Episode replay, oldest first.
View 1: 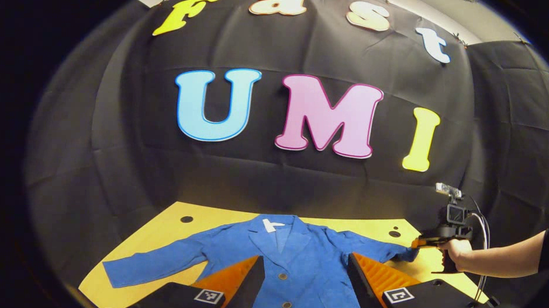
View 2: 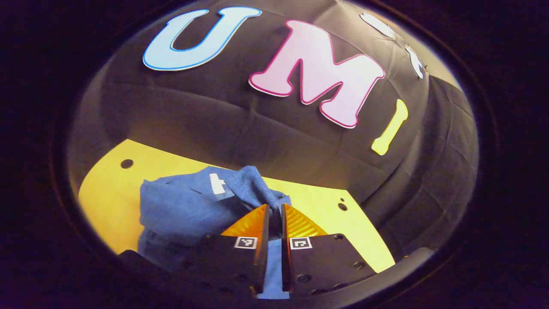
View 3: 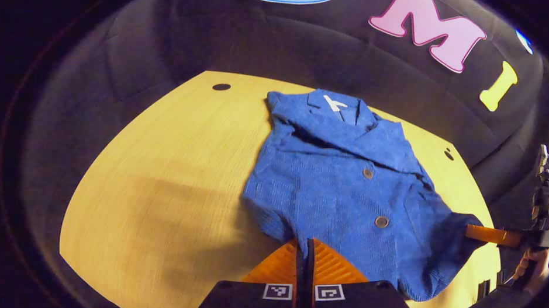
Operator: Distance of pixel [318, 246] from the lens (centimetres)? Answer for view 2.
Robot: Estimated at 5.8 cm.
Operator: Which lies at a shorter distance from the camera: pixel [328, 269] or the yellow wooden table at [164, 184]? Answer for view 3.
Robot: pixel [328, 269]
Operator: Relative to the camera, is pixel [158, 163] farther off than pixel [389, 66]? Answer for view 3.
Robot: no
